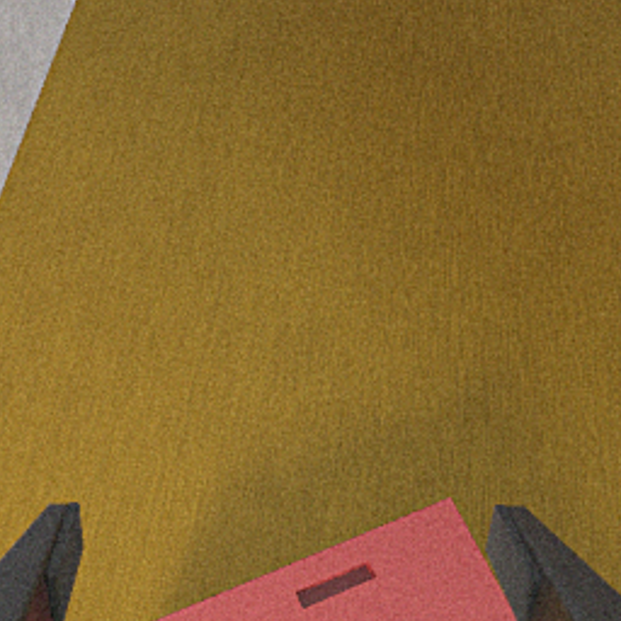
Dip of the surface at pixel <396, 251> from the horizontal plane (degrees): 0
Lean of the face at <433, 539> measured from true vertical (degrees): 90
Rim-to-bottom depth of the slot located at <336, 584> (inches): 0.3
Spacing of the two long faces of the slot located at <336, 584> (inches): 0.3
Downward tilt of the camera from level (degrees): 59
